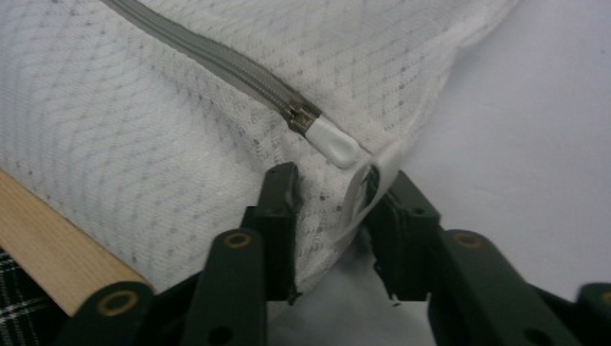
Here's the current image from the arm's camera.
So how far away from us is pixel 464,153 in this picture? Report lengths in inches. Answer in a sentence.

Its depth is about 5.0 inches.

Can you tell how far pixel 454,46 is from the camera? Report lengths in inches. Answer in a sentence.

Pixel 454,46 sits about 4.6 inches away.

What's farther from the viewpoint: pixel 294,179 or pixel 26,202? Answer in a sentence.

Pixel 26,202 lies farther out.

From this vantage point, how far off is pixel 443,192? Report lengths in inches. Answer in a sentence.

It's roughly 4.9 inches from the lens.

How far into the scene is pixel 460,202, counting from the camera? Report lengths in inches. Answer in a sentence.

It's roughly 4.8 inches from the lens.

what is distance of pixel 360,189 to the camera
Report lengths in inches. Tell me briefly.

Around 3.6 inches.

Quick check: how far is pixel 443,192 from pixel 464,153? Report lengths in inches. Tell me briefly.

About 0.7 inches, straight-line.

